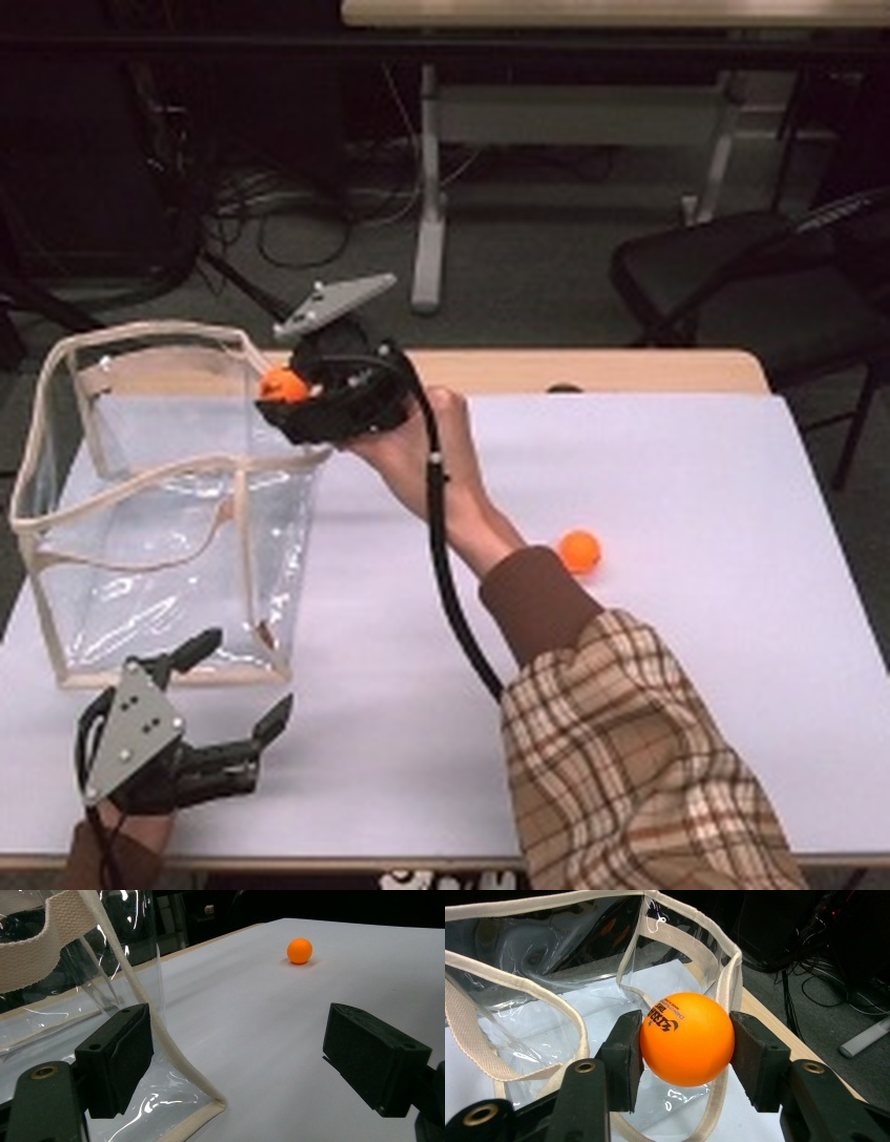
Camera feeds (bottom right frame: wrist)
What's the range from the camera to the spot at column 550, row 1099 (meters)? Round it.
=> 0.07 m
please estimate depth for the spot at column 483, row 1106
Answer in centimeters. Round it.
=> 5 cm
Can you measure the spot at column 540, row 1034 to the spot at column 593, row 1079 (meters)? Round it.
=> 0.33 m
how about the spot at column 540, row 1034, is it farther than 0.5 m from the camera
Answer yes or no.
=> no
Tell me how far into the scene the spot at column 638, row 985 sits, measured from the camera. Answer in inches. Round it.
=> 17 in
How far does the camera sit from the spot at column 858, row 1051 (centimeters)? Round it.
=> 114 cm
